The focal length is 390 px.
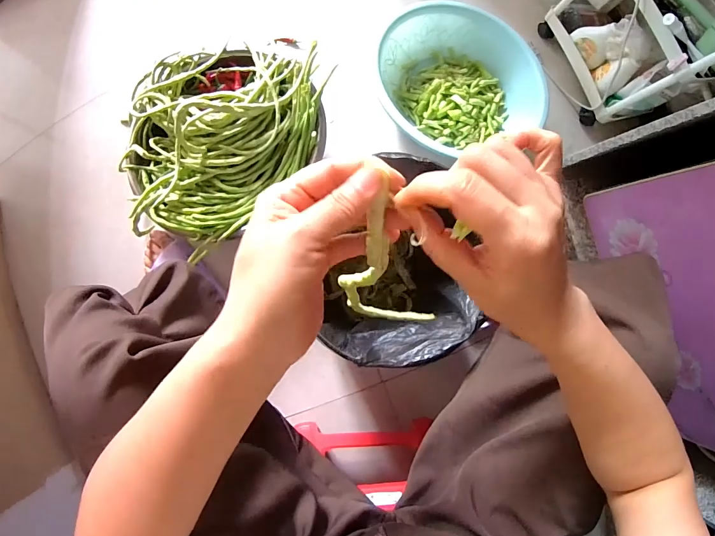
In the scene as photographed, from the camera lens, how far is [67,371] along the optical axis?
22.4cm

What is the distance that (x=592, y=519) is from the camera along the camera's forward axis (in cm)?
28.8

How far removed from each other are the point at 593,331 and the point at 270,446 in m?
0.405

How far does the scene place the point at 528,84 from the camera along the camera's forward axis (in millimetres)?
676

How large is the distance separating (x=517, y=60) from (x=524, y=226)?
703mm

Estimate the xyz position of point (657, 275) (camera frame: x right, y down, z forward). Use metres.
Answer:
(0.321, 0.003, 0.329)

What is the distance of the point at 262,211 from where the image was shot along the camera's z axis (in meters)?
0.206

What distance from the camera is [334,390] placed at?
0.730 m

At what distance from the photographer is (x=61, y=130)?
2.193 feet

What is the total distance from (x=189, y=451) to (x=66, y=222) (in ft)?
2.472

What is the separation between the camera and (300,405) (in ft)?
2.317

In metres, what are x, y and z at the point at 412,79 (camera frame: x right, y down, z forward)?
(0.114, -0.397, 0.749)

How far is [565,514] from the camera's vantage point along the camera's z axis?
0.944 feet

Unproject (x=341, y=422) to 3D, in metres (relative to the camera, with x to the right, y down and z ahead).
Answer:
(-0.032, 0.299, 0.717)

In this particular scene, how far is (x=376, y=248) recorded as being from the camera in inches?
9.44

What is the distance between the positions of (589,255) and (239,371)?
0.673m

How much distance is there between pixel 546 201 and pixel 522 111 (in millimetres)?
647
